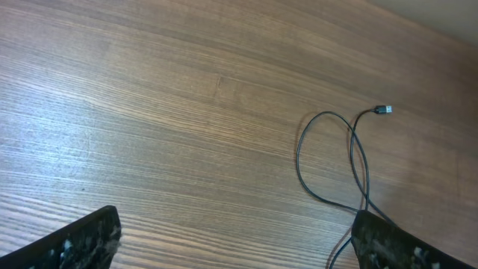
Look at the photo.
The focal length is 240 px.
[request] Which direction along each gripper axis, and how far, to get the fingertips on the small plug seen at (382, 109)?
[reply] The gripper should go 26.3 centimetres right, 8.0 centimetres down and 34.7 centimetres forward.
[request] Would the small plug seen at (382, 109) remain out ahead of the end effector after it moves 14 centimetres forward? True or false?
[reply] True.
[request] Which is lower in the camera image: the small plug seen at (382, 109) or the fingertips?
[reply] The fingertips are lower in the camera image.
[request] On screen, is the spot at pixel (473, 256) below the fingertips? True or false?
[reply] True.
